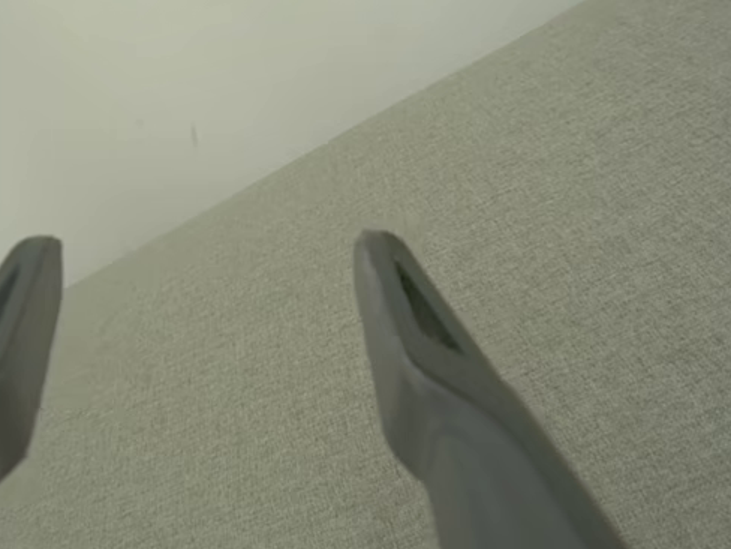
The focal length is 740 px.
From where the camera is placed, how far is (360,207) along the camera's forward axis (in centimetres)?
36.9

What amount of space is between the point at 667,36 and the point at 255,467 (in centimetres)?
27.1

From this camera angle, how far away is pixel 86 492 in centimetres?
30.6

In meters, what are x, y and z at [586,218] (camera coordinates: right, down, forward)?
(0.081, -0.022, 0.293)

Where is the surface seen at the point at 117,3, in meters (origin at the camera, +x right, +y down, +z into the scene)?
(-0.189, -0.208, 0.527)

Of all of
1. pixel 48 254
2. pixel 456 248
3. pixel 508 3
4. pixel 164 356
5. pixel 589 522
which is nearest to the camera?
pixel 589 522

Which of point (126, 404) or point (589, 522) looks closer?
point (589, 522)

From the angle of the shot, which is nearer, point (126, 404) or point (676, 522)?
point (676, 522)

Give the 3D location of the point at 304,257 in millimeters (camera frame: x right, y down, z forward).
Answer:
(-29, -8, 360)

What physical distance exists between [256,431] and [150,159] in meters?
0.38

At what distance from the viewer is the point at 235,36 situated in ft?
1.82

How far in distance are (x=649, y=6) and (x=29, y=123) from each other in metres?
0.46

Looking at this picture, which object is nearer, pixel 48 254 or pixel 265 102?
pixel 48 254

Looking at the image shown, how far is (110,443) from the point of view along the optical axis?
32.1 cm

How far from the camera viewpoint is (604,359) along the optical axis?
0.813 feet

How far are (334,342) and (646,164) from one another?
138mm

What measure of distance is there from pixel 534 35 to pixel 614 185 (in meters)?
0.18

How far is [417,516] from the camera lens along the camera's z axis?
237mm

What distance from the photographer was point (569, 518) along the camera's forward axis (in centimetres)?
7.5

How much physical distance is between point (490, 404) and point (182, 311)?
30.9 cm

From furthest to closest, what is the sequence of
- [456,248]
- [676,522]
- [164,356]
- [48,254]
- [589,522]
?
[164,356] > [456,248] > [676,522] > [48,254] > [589,522]

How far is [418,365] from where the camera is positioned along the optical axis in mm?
90

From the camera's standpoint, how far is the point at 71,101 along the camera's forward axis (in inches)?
22.26
